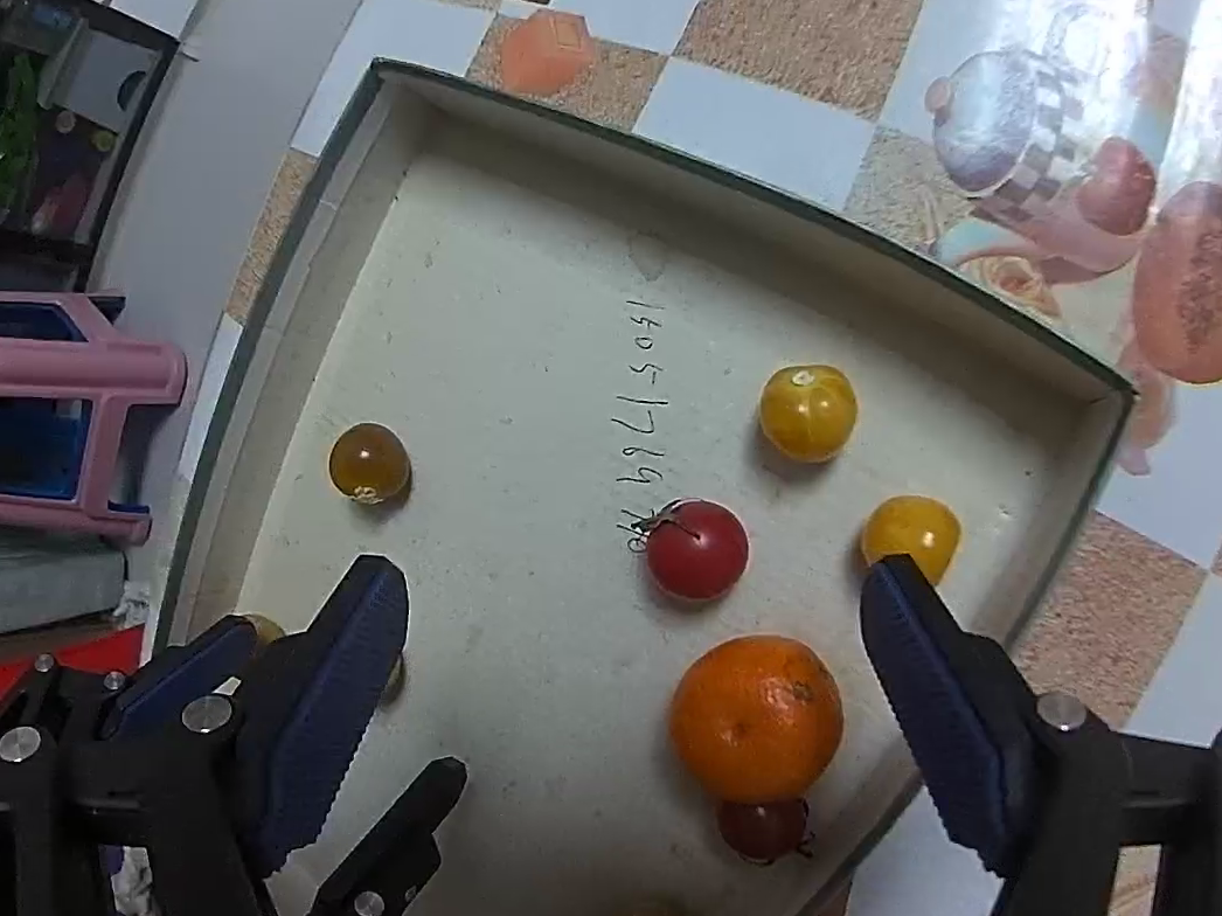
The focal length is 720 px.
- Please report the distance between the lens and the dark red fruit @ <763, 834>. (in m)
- Roughly 0.145 meters.
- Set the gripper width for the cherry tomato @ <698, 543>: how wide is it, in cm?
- I'd estimate 2.3 centimeters.
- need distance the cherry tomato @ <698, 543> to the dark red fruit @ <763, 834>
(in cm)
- Best guess: 7.5 centimeters.
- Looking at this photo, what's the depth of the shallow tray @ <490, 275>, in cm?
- I'd say 20.0 centimeters.
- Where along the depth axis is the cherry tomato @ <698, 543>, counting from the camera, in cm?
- About 15.5 centimeters.
